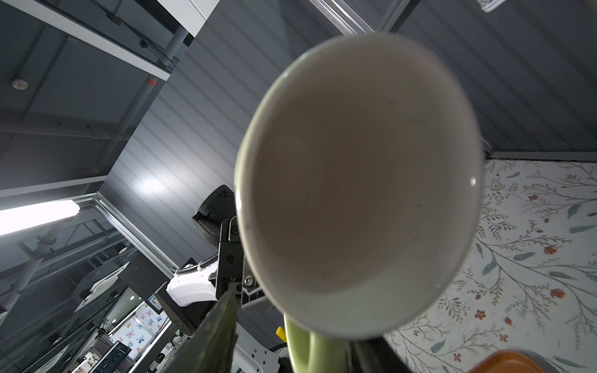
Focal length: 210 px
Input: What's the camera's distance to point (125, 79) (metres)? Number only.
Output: 2.36
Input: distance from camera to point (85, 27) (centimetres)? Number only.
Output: 136
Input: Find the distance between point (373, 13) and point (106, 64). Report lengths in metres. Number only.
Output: 2.75
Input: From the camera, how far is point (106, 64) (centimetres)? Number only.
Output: 217
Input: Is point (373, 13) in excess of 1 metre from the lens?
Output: no
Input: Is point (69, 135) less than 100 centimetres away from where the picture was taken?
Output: no
